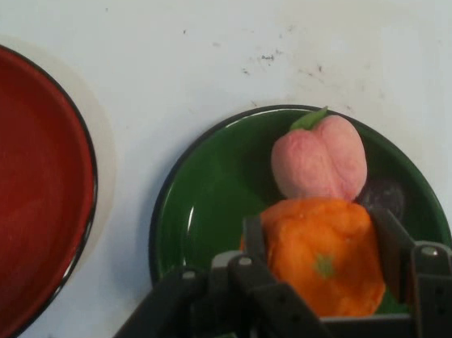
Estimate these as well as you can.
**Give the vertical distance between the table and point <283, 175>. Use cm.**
It's 4.7 cm up.

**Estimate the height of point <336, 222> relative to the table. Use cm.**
Its height is 20.8 cm.

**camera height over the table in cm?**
It's 37.1 cm up.

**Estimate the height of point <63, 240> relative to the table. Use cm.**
It's 2.1 cm up.

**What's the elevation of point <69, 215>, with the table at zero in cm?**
It's 1.7 cm up.

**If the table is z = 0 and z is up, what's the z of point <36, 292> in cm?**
It's 2.7 cm up.

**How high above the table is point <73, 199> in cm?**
Its height is 2.0 cm.

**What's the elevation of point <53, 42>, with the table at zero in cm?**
Its height is 0.0 cm.

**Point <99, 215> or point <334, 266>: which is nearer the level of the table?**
Point <99, 215> is lower.

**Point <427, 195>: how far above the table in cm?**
Its height is 3.3 cm.

